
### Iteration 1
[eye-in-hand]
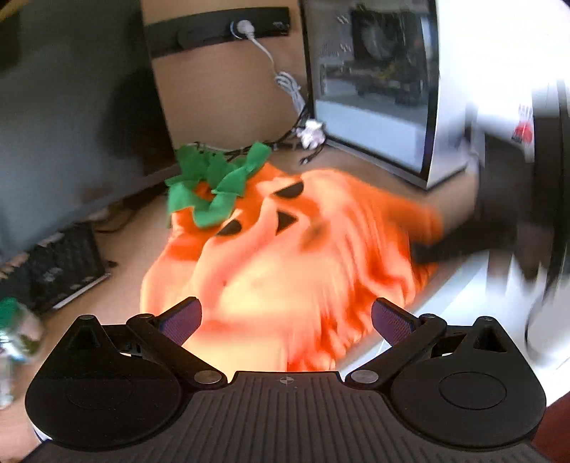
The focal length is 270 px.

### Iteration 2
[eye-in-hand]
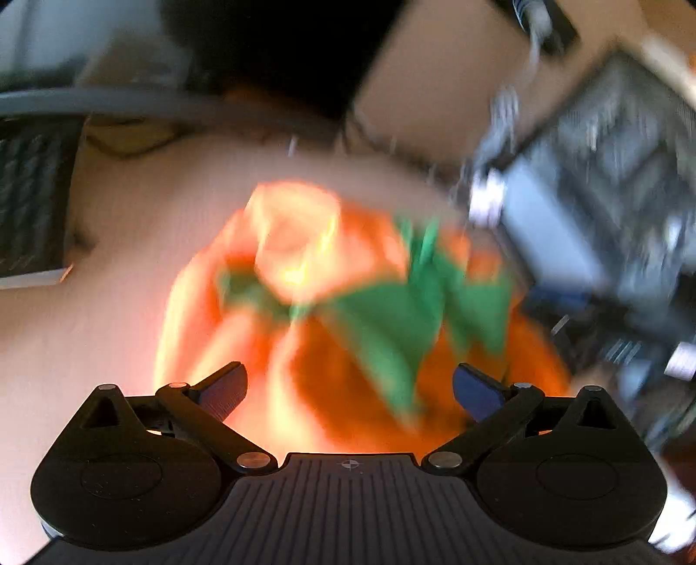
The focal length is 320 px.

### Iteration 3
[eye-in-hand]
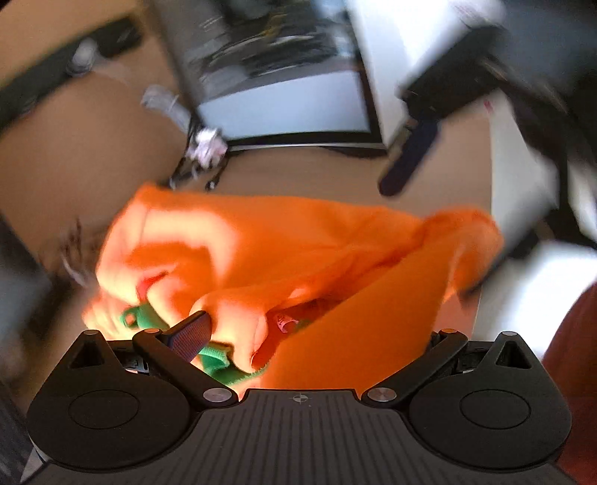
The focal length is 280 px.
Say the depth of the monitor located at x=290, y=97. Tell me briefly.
It's roughly 38.3 cm from the lens.
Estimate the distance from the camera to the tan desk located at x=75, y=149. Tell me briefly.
Close to 35.8 cm.
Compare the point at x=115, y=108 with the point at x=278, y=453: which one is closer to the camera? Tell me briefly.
Closer: the point at x=278, y=453
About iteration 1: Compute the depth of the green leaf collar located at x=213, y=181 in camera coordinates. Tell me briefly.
44.2 cm, roughly.
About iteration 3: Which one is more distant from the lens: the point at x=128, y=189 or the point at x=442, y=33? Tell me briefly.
The point at x=128, y=189 is further away.
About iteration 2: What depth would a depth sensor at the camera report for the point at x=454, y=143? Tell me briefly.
Depth: 48.1 cm.
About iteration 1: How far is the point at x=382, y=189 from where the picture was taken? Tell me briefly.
Estimated at 45.3 cm.
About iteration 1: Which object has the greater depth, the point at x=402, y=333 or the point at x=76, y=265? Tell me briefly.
The point at x=76, y=265.
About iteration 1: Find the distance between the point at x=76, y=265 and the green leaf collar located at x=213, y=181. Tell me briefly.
Estimated: 27.1 cm.
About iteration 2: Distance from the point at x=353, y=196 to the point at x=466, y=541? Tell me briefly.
Approximately 30.7 cm.
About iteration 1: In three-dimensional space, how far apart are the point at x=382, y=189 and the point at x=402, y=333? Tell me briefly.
Close to 39.1 cm.
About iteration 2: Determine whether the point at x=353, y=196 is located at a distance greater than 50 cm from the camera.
no
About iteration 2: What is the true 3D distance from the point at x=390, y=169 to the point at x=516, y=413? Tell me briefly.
It comes to 35.7 cm.
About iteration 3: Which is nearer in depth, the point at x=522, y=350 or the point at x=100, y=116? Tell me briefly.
the point at x=522, y=350
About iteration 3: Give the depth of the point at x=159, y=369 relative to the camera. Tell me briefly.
7.0 cm.
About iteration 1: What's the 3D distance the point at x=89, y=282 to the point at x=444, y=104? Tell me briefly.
Best guess: 59.5 cm.
